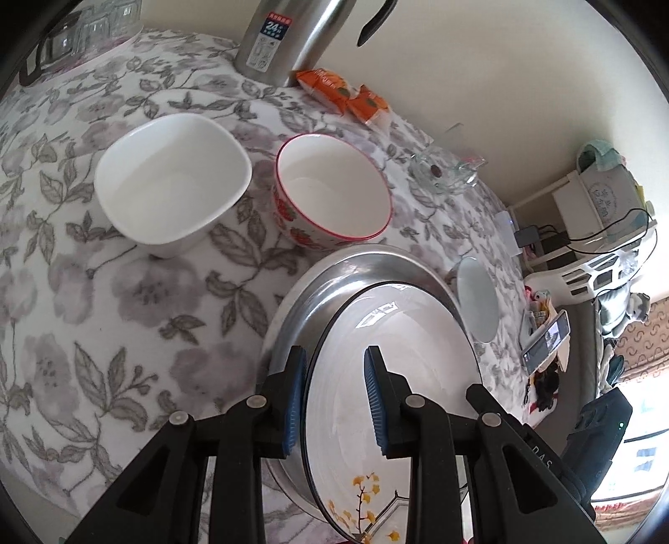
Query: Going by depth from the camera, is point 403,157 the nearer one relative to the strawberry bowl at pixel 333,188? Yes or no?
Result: no
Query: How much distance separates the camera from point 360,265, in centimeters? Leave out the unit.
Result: 18.4
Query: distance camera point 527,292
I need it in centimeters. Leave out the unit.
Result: 53.6
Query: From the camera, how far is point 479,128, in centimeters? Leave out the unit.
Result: 45.4
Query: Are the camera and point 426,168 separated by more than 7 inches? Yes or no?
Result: yes
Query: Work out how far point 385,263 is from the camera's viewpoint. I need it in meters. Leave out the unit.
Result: 0.195
